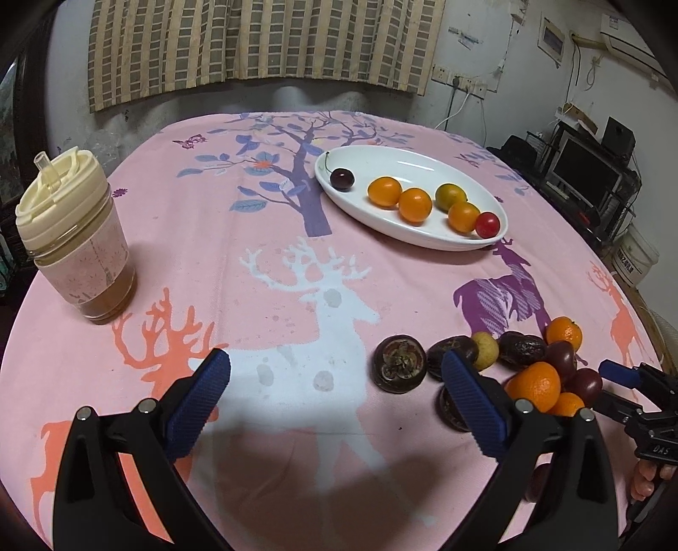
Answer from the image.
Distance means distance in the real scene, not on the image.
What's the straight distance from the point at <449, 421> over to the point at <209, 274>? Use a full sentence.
In the real scene, the point at <449, 421> and the point at <209, 274> are separated by 207 mm, point to point.
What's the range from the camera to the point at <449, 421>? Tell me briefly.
The point at <449, 421> is at a depth of 135 mm.
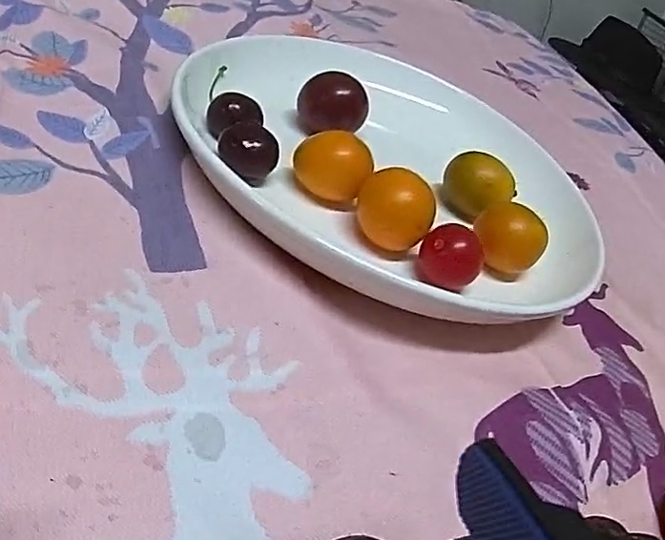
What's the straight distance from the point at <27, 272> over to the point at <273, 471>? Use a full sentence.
In the real scene, the point at <27, 272> and the point at <273, 471> are separated by 118 mm, point to point.
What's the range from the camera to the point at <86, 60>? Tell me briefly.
The point at <86, 60> is at a depth of 325 mm.
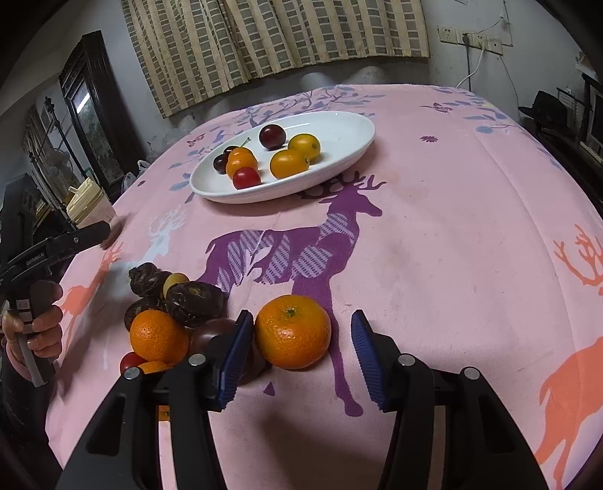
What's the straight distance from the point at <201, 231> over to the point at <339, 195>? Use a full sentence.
In the real scene, the point at <201, 231> and the point at <339, 195> are separated by 152 mm, point to point.
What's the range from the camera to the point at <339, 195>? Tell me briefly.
The point at <339, 195> is at a depth of 217 mm.
